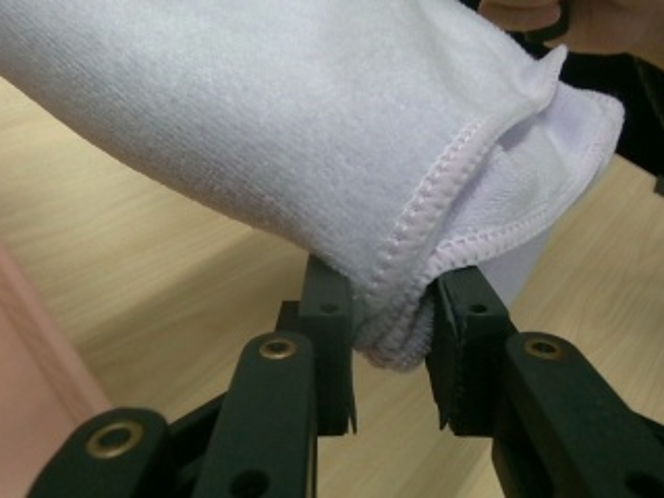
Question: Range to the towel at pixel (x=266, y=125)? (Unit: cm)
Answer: 8.7

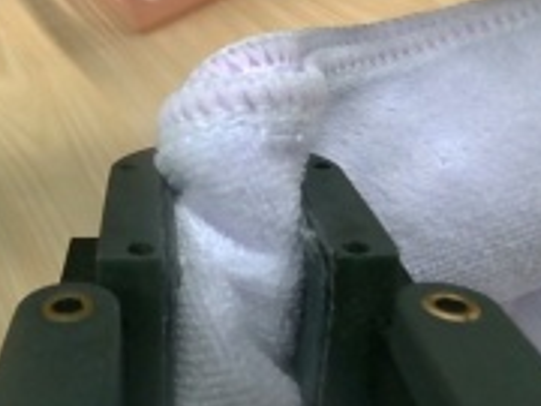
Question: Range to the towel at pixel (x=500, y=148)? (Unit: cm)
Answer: 14.1

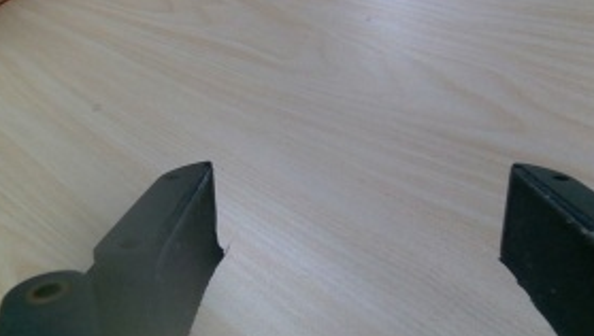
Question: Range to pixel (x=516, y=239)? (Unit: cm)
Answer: 9.4

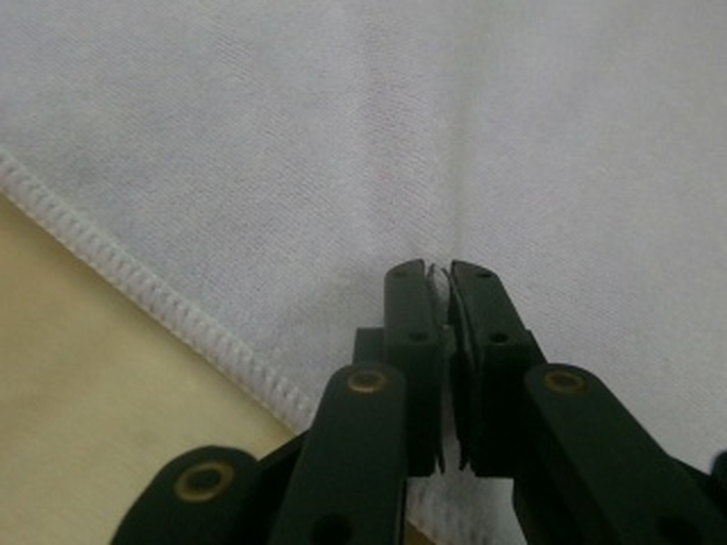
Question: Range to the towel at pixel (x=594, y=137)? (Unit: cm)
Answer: 17.3

